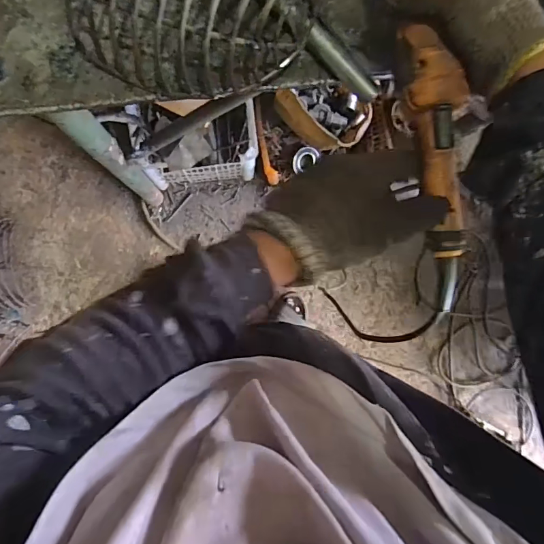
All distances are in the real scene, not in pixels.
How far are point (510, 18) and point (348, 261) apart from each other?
21.2 centimetres

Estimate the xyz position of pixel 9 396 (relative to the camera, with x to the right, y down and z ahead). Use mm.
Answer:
(-148, 69, 245)

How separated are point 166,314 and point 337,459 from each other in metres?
0.139

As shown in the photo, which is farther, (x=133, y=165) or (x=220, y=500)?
(x=133, y=165)

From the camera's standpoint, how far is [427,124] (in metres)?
0.370

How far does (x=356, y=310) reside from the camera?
1.344m

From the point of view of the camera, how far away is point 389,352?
1.344m

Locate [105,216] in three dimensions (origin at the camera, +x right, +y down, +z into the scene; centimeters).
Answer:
(-50.2, -17.2, 127.1)

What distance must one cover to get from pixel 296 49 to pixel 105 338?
0.309 m

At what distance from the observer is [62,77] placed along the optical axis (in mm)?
400

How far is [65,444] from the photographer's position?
250 mm

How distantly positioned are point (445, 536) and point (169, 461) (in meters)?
0.135

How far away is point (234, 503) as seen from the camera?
0.217 meters

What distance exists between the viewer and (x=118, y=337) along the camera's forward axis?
27.2cm

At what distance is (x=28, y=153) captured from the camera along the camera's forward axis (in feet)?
4.096

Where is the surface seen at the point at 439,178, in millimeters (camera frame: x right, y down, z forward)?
(149, -85, 384)

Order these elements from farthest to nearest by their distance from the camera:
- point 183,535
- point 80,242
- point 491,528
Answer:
point 80,242
point 491,528
point 183,535

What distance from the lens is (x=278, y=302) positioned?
1312 mm

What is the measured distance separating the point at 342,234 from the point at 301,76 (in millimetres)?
200

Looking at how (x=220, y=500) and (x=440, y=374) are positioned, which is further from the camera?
(x=440, y=374)

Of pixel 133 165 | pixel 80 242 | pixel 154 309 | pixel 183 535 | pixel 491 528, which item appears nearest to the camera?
pixel 183 535

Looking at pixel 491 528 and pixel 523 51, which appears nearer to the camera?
pixel 491 528

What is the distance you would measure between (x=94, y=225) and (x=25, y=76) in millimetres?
925
